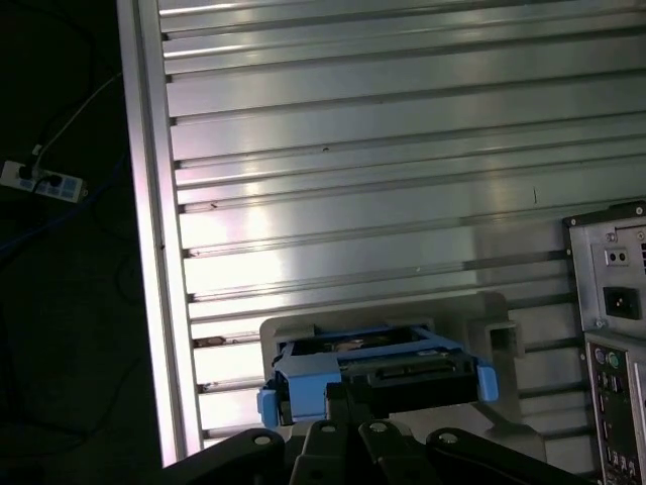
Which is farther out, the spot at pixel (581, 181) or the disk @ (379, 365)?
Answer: spot at pixel (581, 181)
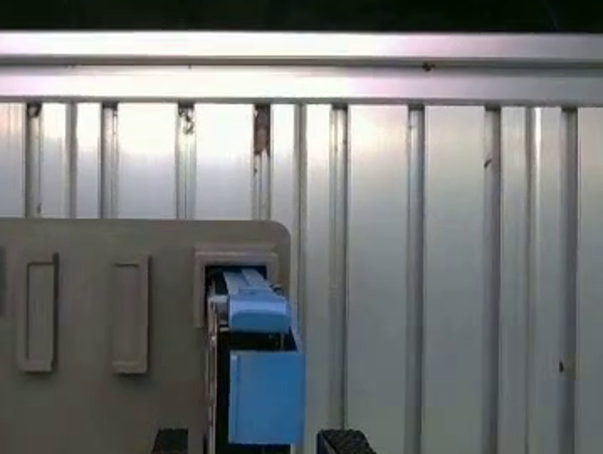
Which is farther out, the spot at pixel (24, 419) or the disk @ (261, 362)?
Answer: spot at pixel (24, 419)
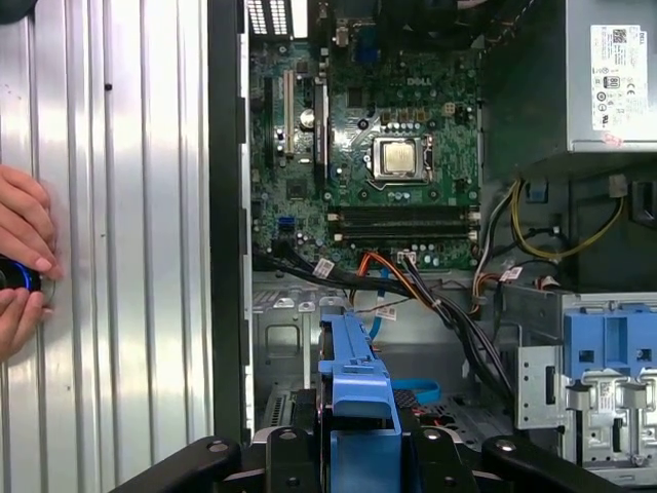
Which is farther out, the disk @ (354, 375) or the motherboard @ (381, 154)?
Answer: motherboard
